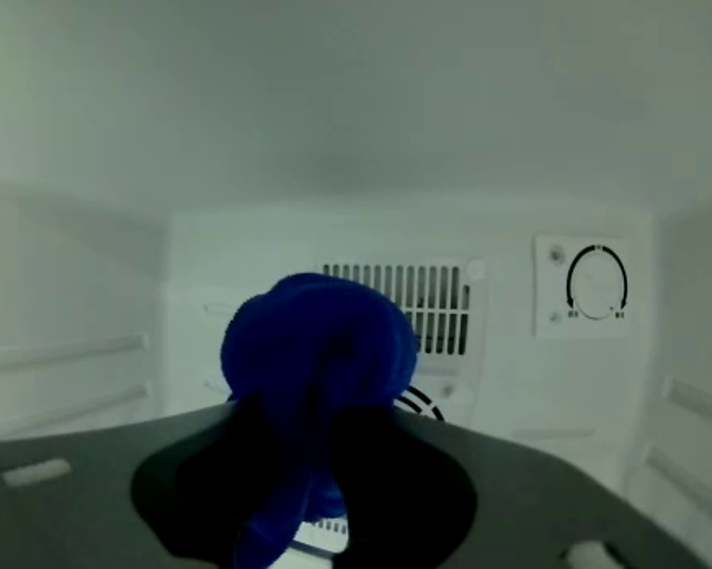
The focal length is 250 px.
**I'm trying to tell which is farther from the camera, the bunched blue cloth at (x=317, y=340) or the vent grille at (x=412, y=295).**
vent grille

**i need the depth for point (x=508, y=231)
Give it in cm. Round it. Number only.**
12

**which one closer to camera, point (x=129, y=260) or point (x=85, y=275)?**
point (x=85, y=275)

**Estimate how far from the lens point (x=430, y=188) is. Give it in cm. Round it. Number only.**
12

